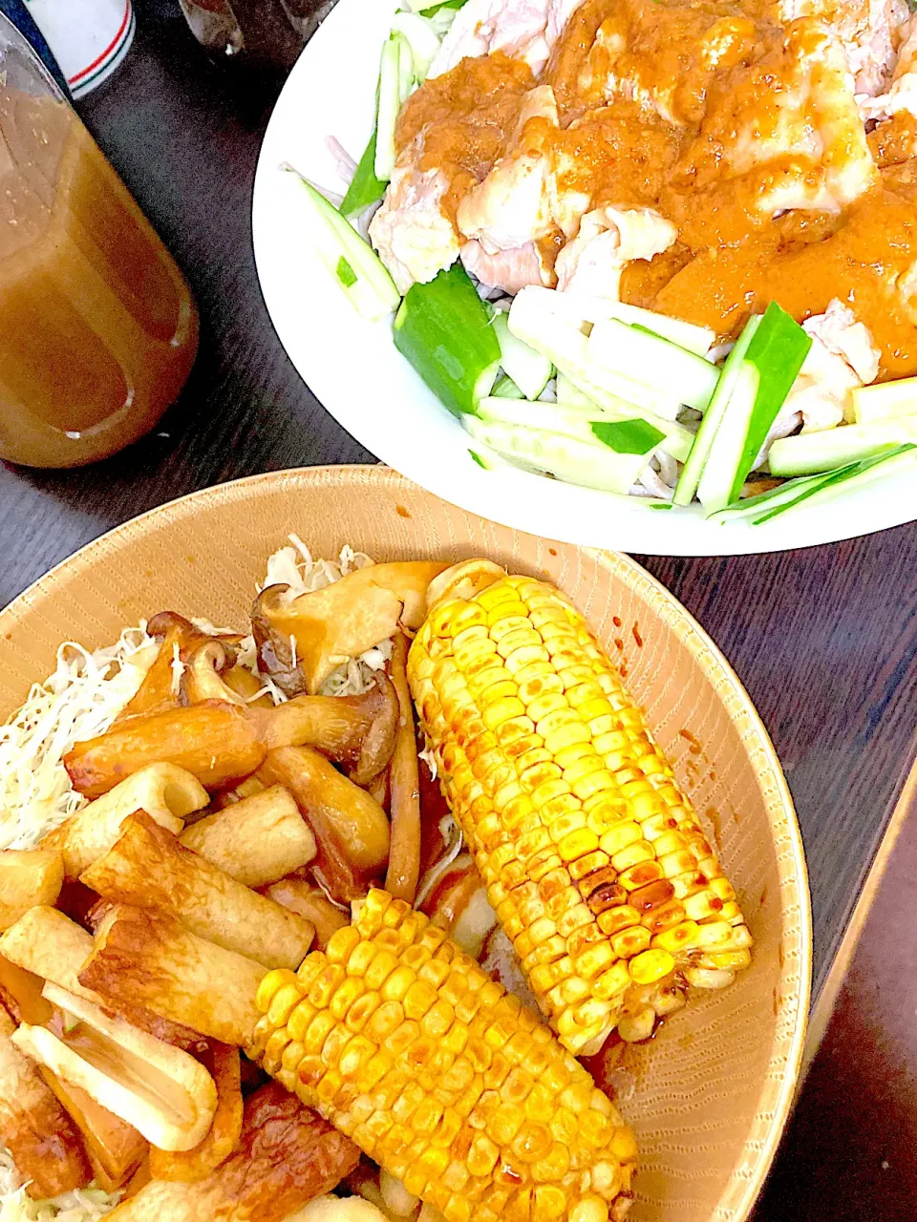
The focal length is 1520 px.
A grasp on the golden brown corn at x=570, y=811 requires a jaw opening of about 1.9 inches.
From the image, the width of the sliced cucumber stick at x=754, y=405 is estimated at 0.4 inches.
The real-world length of the sliced cucumber stick at x=754, y=405 comes to approximately 1.8 inches.
In real life, the sauteed mushroom at x=337, y=621 is about 2.0 inches long.
If the golden brown corn at x=570, y=811 and the mushroom stem at x=405, y=789 were placed side by side, the bigger would be the golden brown corn.
